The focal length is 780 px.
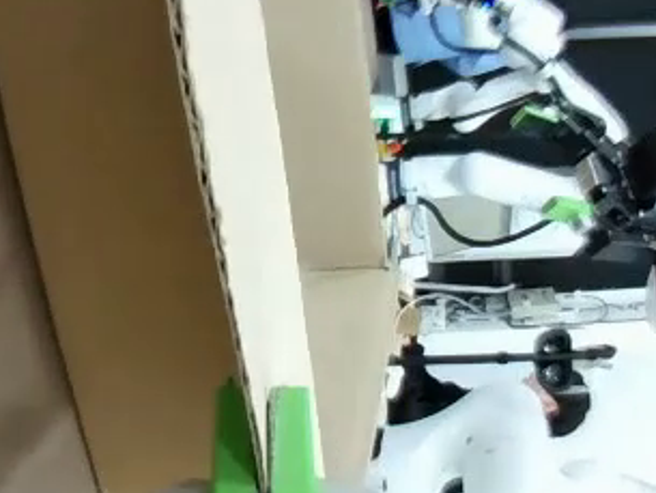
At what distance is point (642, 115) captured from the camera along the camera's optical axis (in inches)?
178.48

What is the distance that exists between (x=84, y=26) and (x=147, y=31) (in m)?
0.022

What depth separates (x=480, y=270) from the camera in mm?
4877

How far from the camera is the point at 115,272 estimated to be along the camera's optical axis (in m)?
0.243

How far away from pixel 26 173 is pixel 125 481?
0.123 m

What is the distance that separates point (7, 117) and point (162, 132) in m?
0.060

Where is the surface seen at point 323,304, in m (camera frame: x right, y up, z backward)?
(-0.002, -0.037, -0.494)

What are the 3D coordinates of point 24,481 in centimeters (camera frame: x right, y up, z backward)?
(-10.4, -8.3, -24.9)

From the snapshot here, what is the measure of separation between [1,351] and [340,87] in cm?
32.0

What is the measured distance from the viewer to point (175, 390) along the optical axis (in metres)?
0.253

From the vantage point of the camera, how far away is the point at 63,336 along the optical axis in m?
0.262

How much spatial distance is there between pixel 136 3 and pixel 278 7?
30.0 centimetres

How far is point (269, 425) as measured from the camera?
5.60 inches

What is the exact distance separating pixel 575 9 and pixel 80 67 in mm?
4610

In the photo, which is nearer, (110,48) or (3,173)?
(110,48)

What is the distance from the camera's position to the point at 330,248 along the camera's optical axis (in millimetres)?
530

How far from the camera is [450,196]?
6.783 feet

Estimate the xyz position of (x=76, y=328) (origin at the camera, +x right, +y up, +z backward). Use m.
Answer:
(-0.086, -0.029, -0.258)

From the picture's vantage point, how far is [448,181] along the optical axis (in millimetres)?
2061
